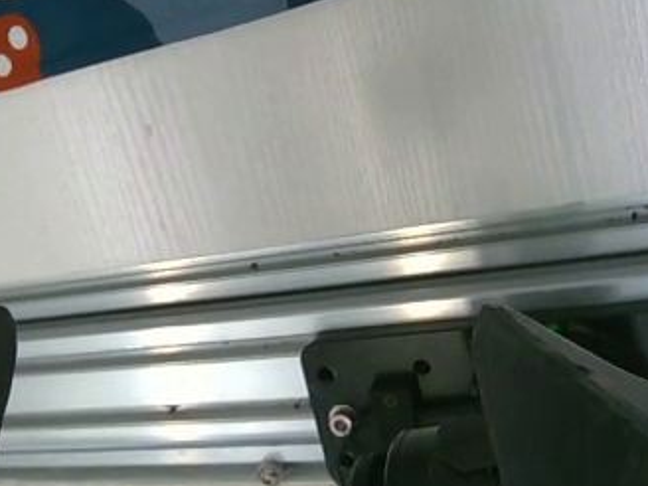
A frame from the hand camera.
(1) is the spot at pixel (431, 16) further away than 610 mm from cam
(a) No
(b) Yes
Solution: a
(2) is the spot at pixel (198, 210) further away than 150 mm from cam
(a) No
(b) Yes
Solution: b
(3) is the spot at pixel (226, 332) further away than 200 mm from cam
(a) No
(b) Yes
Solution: b
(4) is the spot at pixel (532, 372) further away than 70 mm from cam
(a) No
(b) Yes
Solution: b
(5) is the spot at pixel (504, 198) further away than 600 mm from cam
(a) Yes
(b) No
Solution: b
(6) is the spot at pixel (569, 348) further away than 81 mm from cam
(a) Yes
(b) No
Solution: a
